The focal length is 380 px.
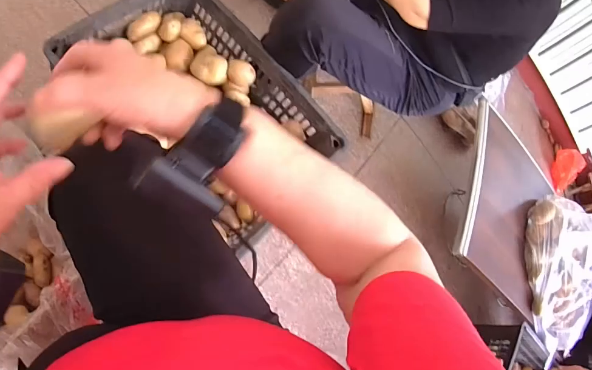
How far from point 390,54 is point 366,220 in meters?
0.516

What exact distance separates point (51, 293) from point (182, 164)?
396 mm

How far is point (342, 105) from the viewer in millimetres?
1091

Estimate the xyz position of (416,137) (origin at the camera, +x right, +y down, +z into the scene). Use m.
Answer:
(0.407, -0.156, 1.200)

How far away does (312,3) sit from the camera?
1.799ft

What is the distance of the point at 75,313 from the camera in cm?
48.0

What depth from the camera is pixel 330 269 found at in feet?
1.036

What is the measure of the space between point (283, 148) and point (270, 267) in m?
0.638

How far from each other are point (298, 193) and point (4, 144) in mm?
257

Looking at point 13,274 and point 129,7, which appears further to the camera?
point 129,7

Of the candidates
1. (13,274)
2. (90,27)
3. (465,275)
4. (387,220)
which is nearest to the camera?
(13,274)

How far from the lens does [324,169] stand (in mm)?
293

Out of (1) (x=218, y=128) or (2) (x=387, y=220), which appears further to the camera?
(2) (x=387, y=220)

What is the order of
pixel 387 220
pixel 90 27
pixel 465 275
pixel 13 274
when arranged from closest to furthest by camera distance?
pixel 13 274
pixel 387 220
pixel 90 27
pixel 465 275

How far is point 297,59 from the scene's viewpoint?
64.4cm

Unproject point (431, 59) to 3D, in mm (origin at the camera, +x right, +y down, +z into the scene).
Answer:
(299, -258, 729)

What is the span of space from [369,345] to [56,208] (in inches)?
13.33

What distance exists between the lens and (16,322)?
1.592ft

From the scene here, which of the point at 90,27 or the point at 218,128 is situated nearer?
the point at 218,128

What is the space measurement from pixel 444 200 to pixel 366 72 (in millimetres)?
702

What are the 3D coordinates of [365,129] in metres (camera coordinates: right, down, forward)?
(0.211, -0.161, 1.095)

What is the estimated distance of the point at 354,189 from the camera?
11.89 inches

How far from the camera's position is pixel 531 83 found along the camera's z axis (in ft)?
5.716
